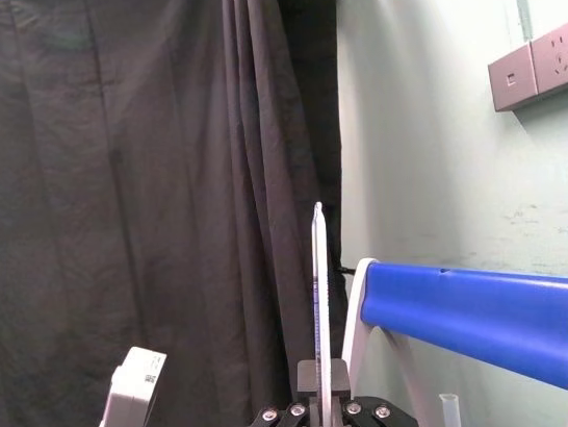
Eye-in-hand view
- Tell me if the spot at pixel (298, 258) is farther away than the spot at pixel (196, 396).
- no
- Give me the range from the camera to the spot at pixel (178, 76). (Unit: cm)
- Roughly 115.6cm.
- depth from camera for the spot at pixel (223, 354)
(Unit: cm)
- 111.2cm.
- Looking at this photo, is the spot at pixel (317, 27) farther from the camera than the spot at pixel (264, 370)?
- yes
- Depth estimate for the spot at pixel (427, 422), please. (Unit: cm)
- I'd say 50.6cm.
